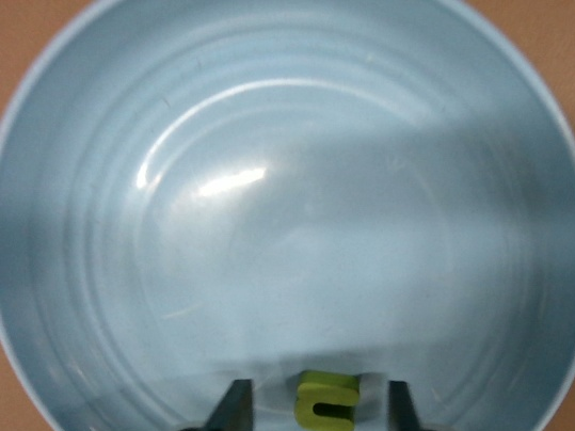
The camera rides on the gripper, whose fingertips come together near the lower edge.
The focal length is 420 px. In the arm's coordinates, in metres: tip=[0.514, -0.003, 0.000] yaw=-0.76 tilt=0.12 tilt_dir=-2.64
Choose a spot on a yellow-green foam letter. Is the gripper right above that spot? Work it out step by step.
Yellow-green foam letter: at (326, 402)
Going straight down, the gripper lands at: (318, 416)
Gap right in the picture ~ 0.004 m
Gap up in the picture ~ 0.009 m
Picture right, in the arm's axes = (cos(yaw), sin(yaw)) = (cos(-0.76), sin(-0.76)) = (0.725, -0.689)
Picture up, in the arm's axes = (-sin(yaw), cos(yaw)) = (0.689, 0.725)
Move = gap right * picture right + gap up * picture up = 0.004 * (0.725, -0.689) + 0.009 * (0.689, 0.725) = (0.009, 0.004) m
Goal = tip + move = (0.514, -0.003) + (0.009, 0.004) = (0.523, 0.001) m
Distance to move = sqrt(0.009**2 + 0.004**2) = 0.010 m
Lined up (within 0.02 m)? 0.010 < 0.02, so yes
